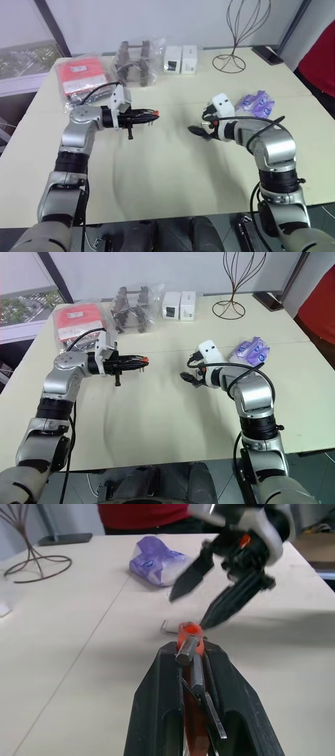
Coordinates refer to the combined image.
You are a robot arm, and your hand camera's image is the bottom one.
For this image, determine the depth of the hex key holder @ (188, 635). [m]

0.076

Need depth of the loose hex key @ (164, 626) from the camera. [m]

0.303

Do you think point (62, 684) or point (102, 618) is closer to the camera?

point (62, 684)

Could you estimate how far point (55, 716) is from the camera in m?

0.209

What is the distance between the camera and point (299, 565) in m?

0.442

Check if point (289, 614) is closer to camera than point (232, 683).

Nope.

